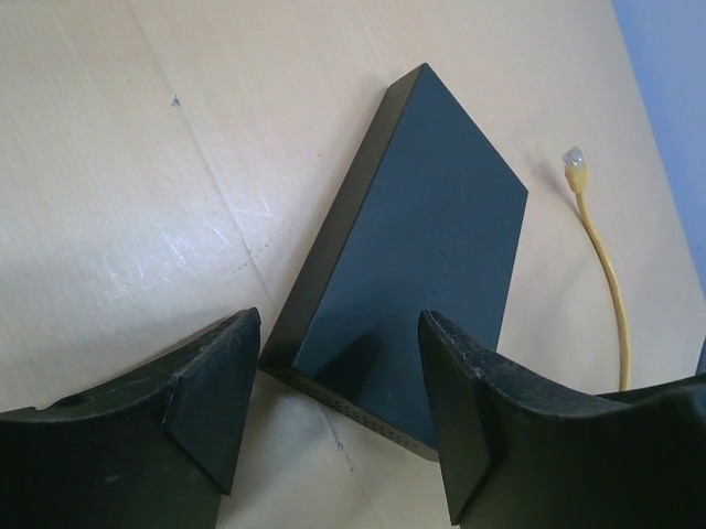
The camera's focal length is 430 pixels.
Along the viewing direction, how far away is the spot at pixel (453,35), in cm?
26.8 centimeters
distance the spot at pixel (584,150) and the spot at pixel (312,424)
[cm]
35.0 centimeters
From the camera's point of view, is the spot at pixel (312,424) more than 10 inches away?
no
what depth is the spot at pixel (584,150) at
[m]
0.380 meters
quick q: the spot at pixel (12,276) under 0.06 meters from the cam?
no
